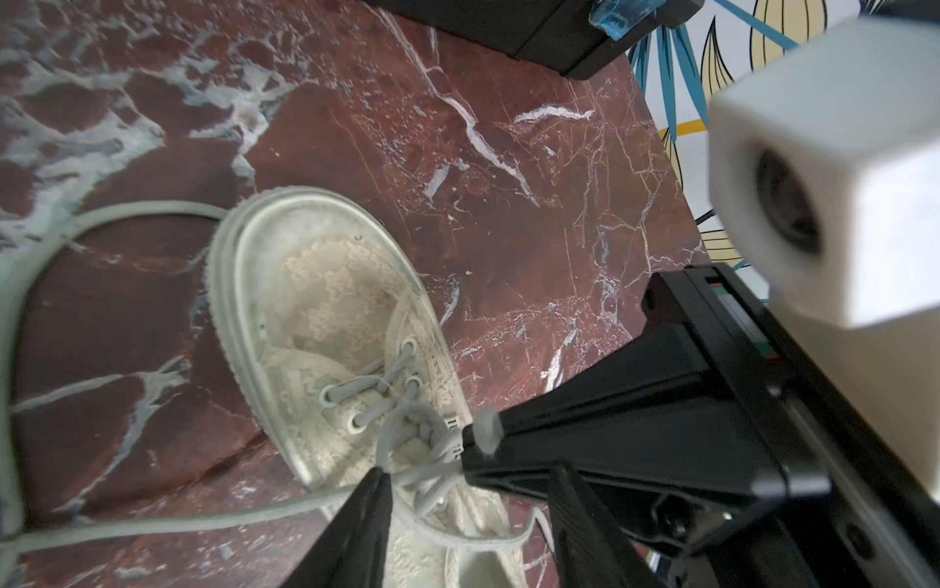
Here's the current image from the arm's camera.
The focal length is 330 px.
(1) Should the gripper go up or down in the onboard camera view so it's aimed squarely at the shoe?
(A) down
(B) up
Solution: (B)
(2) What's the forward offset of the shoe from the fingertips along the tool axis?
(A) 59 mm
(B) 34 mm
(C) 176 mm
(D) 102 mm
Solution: (A)
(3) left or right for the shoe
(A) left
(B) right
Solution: (A)
